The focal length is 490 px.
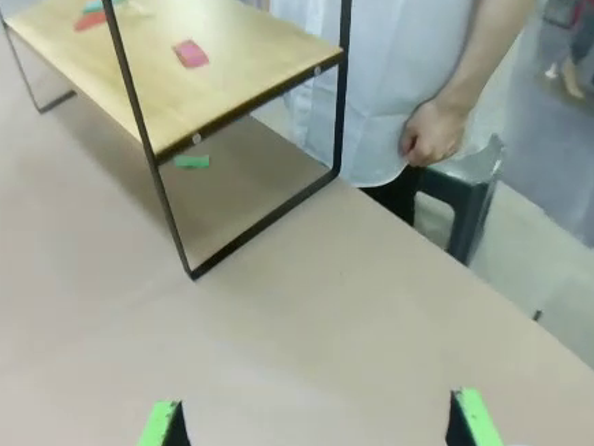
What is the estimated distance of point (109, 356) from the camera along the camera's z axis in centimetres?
41.5

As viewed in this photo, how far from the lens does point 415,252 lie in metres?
0.490

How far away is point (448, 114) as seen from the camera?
691 millimetres

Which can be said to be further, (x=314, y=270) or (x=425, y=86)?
(x=425, y=86)

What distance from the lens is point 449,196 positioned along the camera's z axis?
1.231 metres

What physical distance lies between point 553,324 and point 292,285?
115.7cm

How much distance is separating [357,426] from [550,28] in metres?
2.873

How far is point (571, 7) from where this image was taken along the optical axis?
84.54 inches

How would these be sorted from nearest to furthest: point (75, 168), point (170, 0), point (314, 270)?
1. point (314, 270)
2. point (170, 0)
3. point (75, 168)

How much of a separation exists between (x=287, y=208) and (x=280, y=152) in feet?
0.315

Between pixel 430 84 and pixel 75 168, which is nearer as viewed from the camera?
pixel 75 168

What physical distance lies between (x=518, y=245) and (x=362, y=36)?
111.4cm

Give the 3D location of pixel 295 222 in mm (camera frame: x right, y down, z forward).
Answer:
(-1, -1, 514)

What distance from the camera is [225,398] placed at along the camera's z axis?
0.392 m

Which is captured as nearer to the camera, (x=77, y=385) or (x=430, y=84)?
(x=77, y=385)

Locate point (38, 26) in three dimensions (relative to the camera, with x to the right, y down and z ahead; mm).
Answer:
(-304, -239, 500)

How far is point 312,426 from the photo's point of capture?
14.83 inches

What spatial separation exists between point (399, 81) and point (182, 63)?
1.129 feet

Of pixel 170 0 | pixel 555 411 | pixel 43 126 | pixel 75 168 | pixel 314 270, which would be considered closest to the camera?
pixel 555 411

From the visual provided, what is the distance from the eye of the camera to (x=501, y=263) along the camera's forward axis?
144.4cm

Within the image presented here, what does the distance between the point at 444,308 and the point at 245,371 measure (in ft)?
0.638

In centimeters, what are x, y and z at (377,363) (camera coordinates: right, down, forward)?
(7.0, 12.1, 41.2)

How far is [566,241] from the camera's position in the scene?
1.497m
